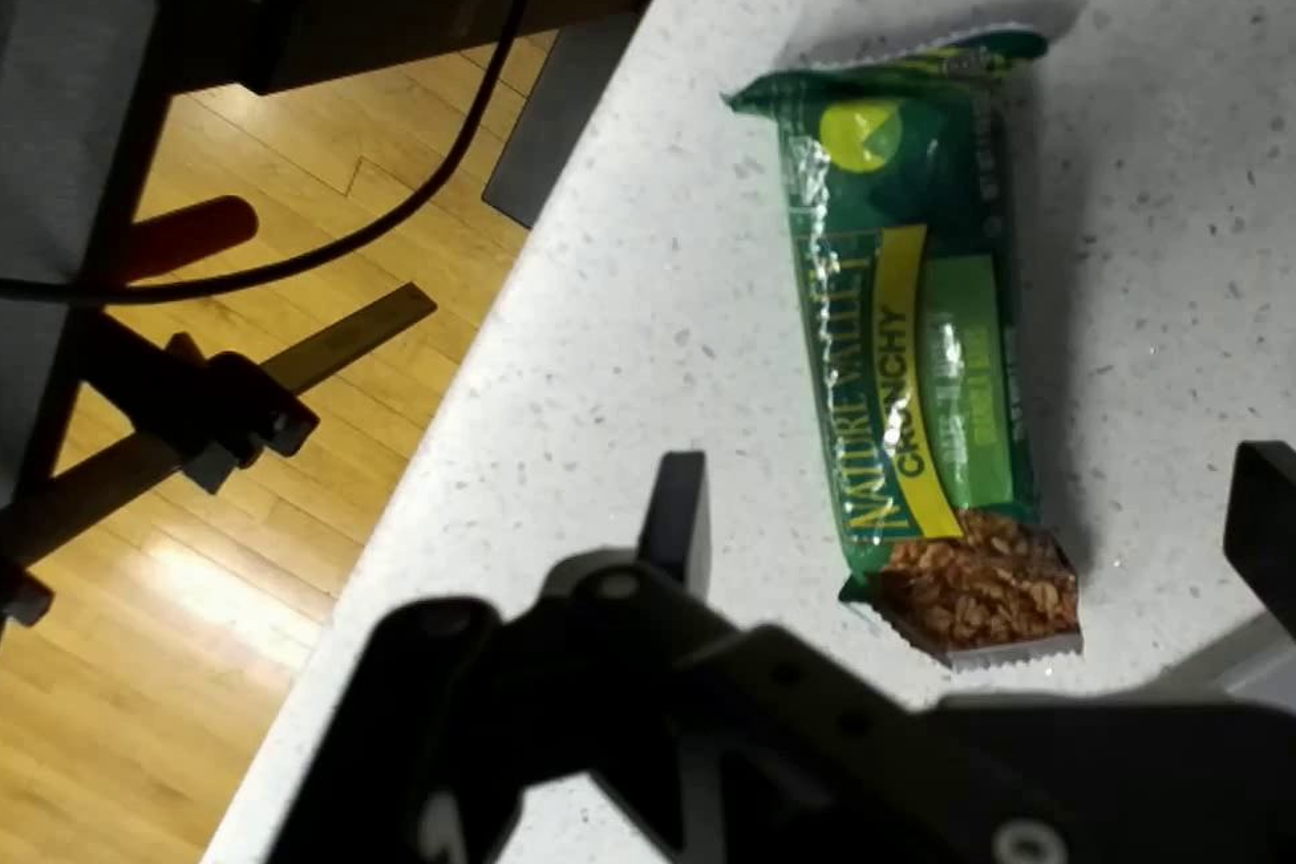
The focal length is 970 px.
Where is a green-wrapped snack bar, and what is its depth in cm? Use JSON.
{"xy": [892, 142], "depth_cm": 17.4}
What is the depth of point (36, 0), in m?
0.222
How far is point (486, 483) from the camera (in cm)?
23.8
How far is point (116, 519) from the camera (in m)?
1.467
